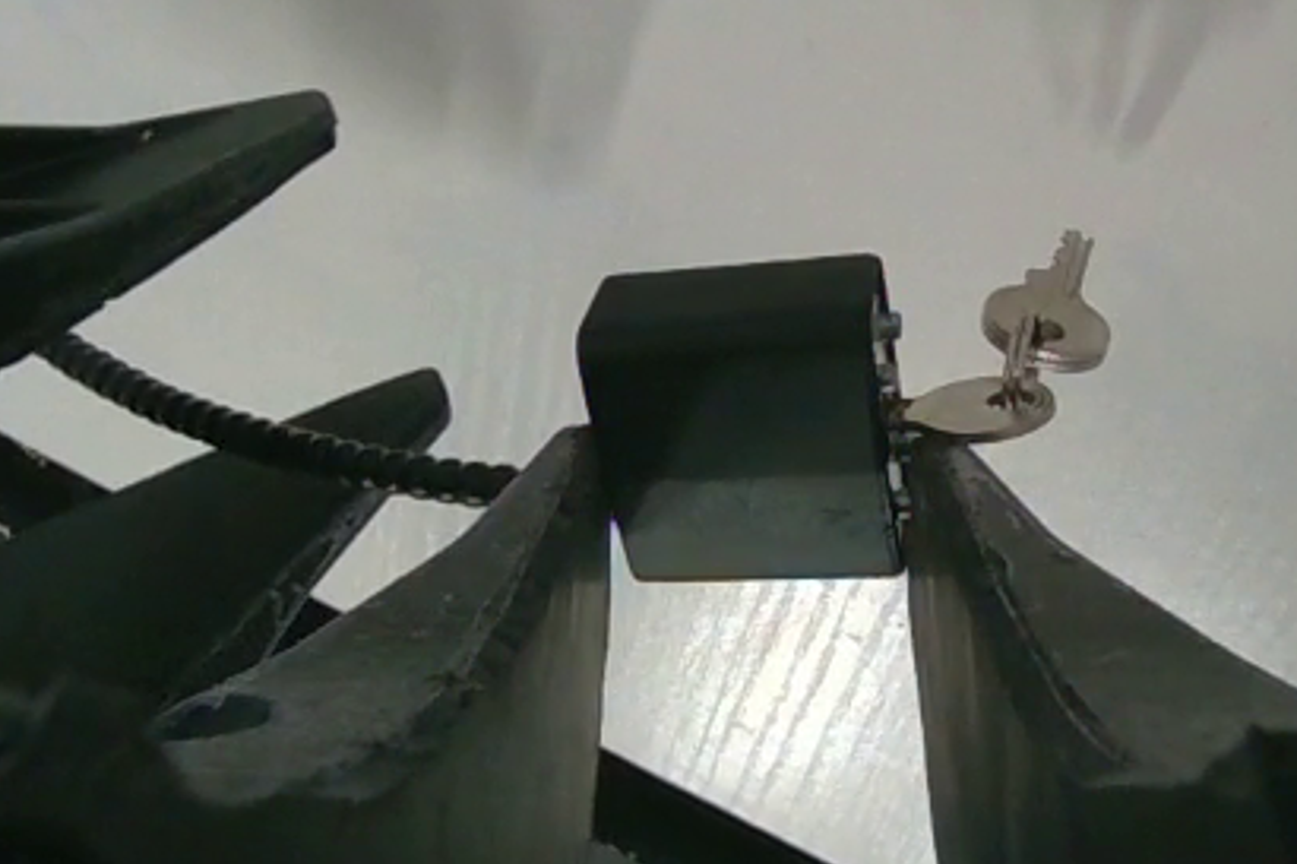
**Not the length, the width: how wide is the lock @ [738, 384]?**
0.032 meters

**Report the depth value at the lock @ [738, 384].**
About 0.141 meters.

